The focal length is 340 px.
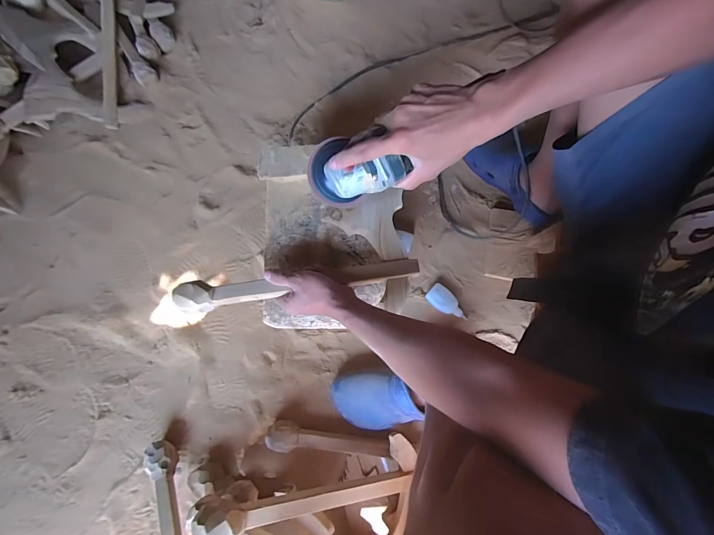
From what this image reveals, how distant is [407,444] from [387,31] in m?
0.95

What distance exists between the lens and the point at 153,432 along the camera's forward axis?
67.1 centimetres

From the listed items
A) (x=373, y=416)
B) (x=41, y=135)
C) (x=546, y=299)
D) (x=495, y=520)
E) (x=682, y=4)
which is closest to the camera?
(x=495, y=520)

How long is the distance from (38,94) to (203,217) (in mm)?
454

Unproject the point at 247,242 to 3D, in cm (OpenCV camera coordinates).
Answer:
(-24.7, -5.6, 76.5)

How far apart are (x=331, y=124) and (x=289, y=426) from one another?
68.1cm

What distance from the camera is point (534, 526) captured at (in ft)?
0.78

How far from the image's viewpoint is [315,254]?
0.58 metres

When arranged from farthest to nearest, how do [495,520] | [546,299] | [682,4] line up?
[546,299] → [682,4] → [495,520]

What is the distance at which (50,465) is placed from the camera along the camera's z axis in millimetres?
657

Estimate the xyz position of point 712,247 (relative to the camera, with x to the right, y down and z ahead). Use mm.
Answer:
(263, -15, 250)

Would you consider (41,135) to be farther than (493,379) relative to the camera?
Yes

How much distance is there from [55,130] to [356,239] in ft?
2.73

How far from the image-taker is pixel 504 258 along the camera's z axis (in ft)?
2.29

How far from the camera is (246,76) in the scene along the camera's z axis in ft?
2.78

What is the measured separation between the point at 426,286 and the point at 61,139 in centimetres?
94.2

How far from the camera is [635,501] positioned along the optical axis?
0.19 meters

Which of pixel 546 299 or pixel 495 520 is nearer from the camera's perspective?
pixel 495 520

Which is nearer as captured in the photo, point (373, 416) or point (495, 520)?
point (495, 520)

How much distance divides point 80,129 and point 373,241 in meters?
0.82

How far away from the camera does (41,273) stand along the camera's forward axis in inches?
29.53

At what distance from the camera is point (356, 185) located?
422 mm

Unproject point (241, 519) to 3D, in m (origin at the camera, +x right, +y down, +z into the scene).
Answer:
(-0.156, 0.340, 0.454)
